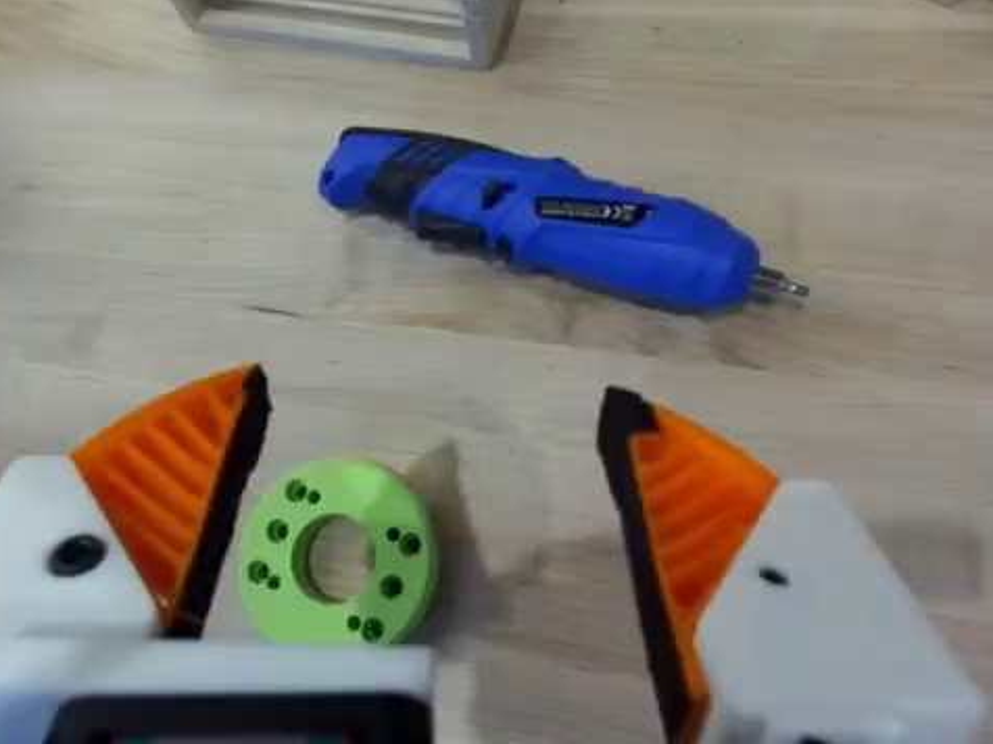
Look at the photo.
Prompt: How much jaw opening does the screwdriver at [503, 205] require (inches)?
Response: Approx. 1.8 in

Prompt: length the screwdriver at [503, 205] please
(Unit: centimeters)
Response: Approx. 22.7 cm

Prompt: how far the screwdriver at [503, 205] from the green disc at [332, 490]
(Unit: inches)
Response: Approx. 5.8 in

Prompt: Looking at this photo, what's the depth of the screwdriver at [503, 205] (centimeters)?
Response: Approx. 33.9 cm

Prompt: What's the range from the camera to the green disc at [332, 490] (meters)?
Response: Approx. 0.337 m

